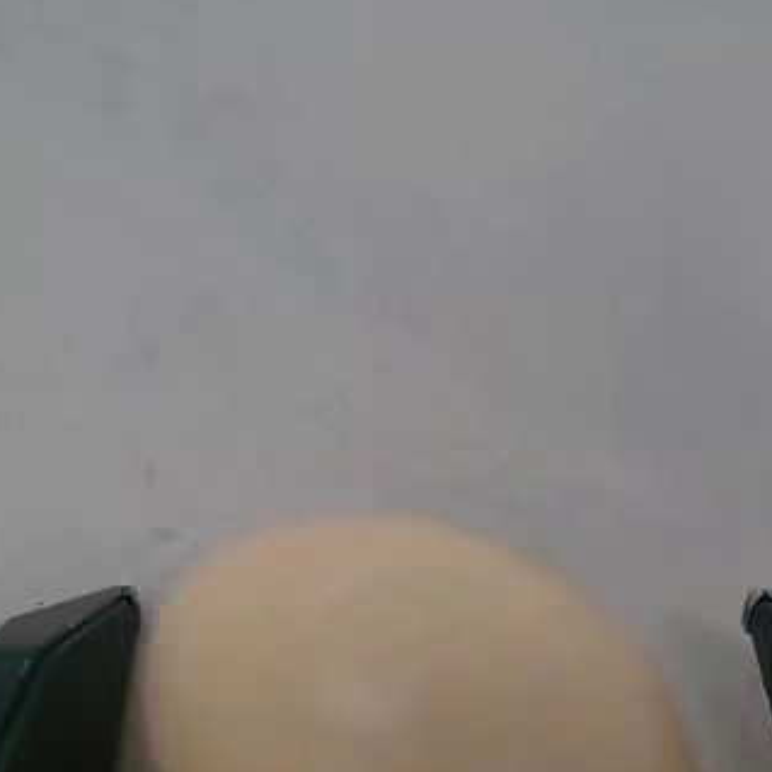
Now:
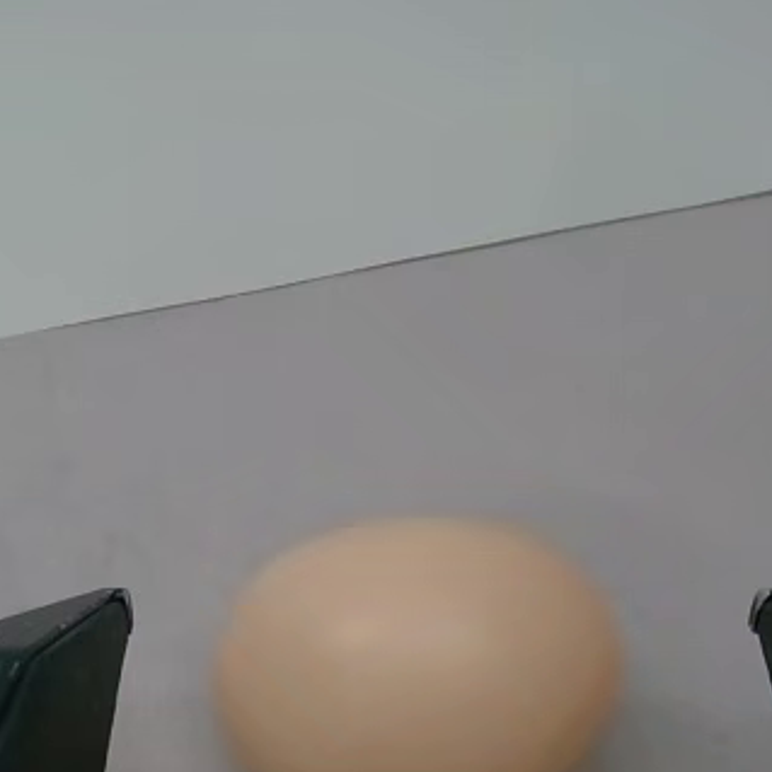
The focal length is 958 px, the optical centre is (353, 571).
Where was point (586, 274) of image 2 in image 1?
out of view
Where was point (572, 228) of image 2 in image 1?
out of view
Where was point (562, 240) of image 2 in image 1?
out of view
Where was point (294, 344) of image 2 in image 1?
out of view
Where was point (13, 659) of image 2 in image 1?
on the gripper
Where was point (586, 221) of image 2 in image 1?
out of view
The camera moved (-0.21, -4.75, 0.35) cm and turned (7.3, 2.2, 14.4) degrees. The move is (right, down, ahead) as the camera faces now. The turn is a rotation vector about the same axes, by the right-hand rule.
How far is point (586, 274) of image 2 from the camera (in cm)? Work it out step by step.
In image 1: out of view, so can't triangulate
Depth ~ 20.0 cm
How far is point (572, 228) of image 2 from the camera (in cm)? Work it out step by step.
In image 1: out of view, so can't triangulate
Depth ~ 20.9 cm
